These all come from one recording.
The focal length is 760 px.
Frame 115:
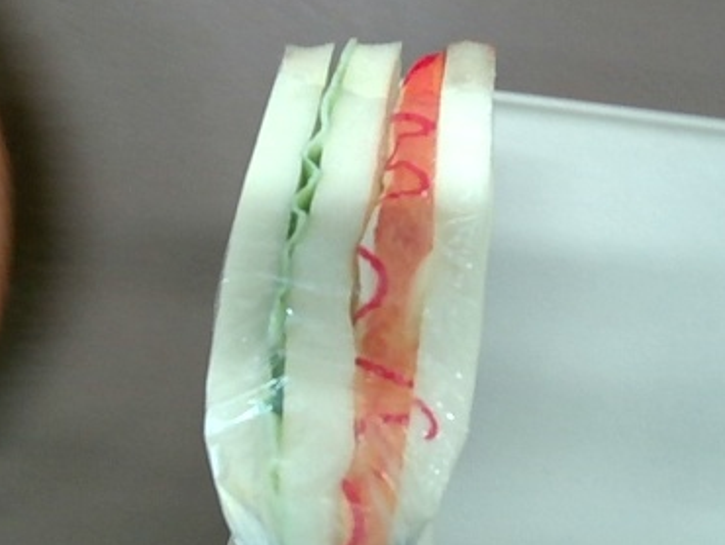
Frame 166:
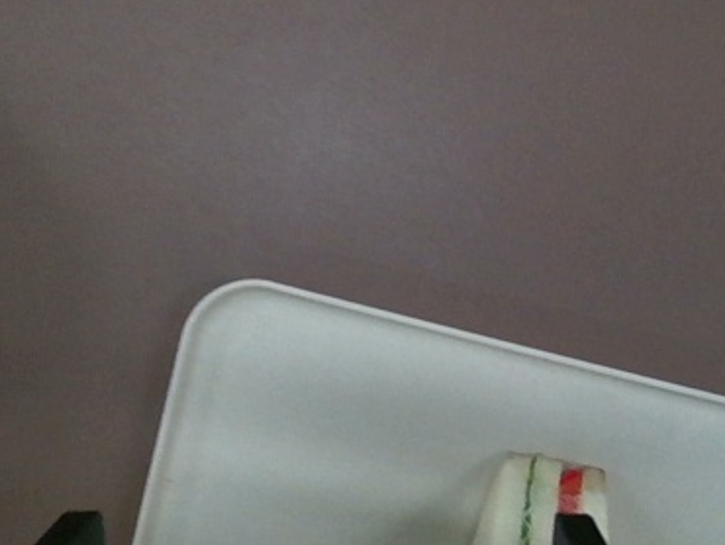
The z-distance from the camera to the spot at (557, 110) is 35.0 cm.
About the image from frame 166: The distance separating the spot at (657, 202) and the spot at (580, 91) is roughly 6.3 cm.
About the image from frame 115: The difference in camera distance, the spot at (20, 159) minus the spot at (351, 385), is 19.6 cm.
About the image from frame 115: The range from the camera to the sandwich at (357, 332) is 12.9 cm.
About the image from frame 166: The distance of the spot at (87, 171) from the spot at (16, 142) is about 3.6 cm.
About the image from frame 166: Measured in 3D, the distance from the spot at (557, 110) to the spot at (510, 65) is 3.0 cm.
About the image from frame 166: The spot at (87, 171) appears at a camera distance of 35.9 cm.
